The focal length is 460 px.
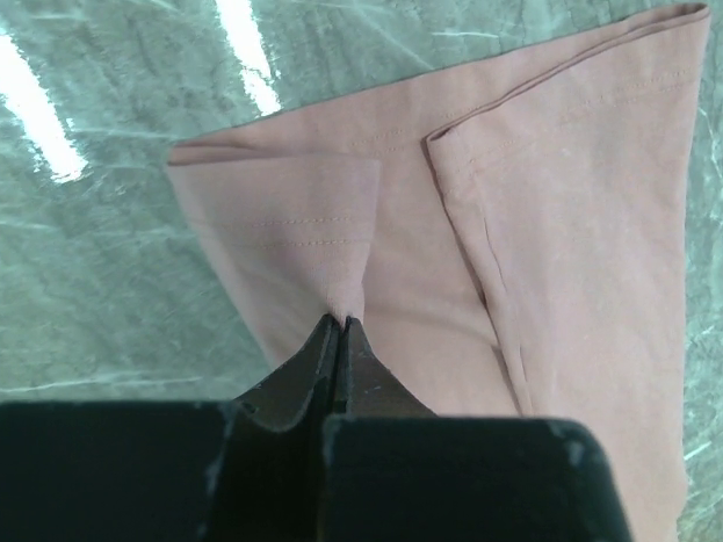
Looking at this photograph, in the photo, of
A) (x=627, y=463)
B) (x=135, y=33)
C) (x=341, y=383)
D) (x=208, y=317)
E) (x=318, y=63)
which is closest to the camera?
(x=341, y=383)

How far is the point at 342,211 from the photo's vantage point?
0.175m

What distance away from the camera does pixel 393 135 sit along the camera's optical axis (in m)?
0.194

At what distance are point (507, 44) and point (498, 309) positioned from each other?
131 mm

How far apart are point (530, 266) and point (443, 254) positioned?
0.055 metres

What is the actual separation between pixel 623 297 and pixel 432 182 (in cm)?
15.9

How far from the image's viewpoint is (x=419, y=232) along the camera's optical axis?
21.5 centimetres

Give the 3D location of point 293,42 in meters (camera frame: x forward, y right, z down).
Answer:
(0.168, -0.025, -0.085)

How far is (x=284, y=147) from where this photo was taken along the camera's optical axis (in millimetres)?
181

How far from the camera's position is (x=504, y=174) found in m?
0.217

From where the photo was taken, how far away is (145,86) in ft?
0.519

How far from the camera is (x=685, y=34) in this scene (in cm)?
21.5

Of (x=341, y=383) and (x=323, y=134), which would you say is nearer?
(x=341, y=383)

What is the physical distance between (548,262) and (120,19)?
22.2 centimetres

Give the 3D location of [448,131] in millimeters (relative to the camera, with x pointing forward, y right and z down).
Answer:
(199, 38, -61)

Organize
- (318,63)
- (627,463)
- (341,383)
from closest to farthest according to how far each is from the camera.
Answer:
(341,383) < (318,63) < (627,463)

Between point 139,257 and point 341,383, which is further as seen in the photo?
point 139,257

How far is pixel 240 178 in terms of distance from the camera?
0.172 m

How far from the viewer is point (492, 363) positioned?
0.263 metres

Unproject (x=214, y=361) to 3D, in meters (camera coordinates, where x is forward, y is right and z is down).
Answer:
(0.206, -0.067, 0.041)

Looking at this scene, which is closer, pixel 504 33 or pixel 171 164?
pixel 171 164

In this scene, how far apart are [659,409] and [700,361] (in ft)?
0.150

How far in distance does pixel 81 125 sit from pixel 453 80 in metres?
0.144
